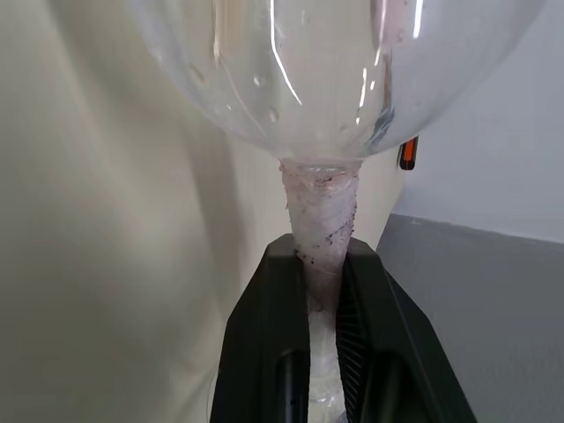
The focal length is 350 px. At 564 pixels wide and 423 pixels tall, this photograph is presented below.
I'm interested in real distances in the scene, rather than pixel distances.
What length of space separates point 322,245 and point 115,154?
49 millimetres

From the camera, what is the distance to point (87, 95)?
69mm

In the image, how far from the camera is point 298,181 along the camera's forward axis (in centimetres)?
6.6

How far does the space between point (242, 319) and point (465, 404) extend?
40 millimetres

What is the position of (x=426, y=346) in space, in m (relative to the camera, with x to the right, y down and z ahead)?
(0.027, 0.024, 0.061)

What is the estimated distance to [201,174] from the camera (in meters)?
0.104

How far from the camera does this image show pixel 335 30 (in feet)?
0.209

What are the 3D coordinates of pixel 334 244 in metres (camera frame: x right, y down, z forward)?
(0.012, 0.007, 0.072)

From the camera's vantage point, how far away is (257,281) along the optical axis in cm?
7.2

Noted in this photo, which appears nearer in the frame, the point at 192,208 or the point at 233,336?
the point at 233,336

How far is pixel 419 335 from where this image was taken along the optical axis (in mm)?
62

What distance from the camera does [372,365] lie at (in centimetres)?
6.0

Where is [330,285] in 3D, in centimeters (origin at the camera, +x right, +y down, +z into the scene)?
(1.2, 1.7, 7.7)

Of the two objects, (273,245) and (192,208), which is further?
(192,208)

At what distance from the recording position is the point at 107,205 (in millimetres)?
77

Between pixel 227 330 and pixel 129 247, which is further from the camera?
pixel 129 247

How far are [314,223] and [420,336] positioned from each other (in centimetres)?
2.8

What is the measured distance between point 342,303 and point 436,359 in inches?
0.85

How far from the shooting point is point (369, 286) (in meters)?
0.068

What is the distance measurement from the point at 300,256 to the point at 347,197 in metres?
0.017
